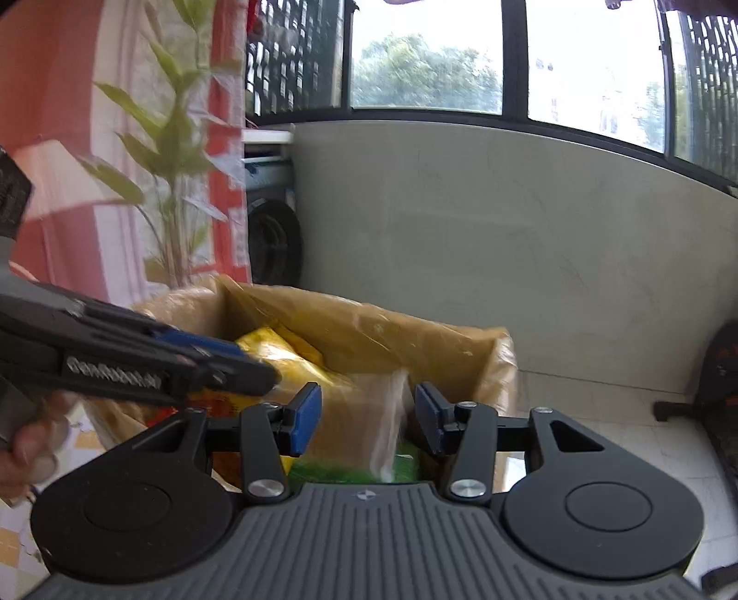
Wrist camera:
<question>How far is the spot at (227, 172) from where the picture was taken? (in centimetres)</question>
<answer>Close to 69.7 cm.</answer>
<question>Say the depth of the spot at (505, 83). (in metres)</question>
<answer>Depth: 1.091 m.</answer>
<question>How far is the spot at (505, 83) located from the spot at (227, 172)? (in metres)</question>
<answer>My estimate is 1.135 m.</answer>
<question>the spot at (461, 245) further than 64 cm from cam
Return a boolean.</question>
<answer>True</answer>
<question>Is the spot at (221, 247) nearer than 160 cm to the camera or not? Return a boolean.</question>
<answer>True</answer>
